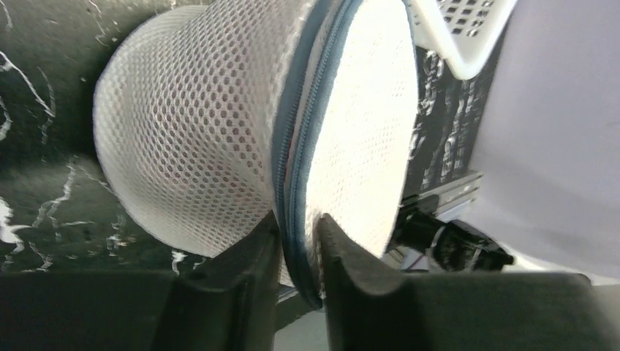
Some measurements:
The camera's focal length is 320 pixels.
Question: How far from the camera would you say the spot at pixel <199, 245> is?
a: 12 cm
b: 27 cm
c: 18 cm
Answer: c

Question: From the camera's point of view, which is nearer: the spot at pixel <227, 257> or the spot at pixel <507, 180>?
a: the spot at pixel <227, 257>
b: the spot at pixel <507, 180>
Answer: a

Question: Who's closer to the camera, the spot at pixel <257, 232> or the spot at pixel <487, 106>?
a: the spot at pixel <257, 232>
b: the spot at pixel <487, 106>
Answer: a

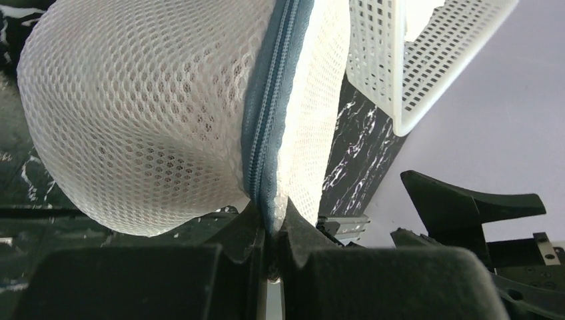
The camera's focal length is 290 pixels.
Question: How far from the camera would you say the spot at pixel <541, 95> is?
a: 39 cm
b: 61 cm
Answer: b

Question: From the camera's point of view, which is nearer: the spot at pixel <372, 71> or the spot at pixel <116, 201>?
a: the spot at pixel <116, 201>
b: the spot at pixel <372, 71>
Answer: a

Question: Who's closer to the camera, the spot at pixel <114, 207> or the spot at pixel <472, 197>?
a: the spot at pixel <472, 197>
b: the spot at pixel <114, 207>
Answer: b

